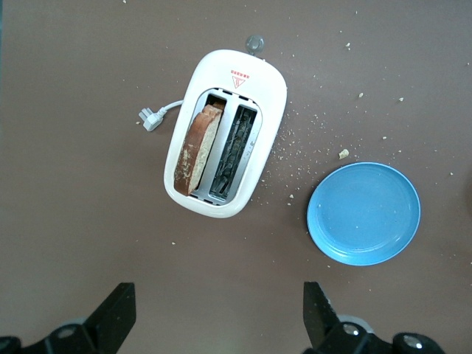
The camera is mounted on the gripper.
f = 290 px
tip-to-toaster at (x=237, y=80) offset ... right: 0.008m, then up: 0.168m, then forward: 0.204m
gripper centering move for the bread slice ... left: 0.032m, then up: 0.092m
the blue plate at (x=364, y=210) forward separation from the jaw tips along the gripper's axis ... 0.366m
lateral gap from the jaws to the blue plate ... right: 0.244m
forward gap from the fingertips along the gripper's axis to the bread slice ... 0.149m
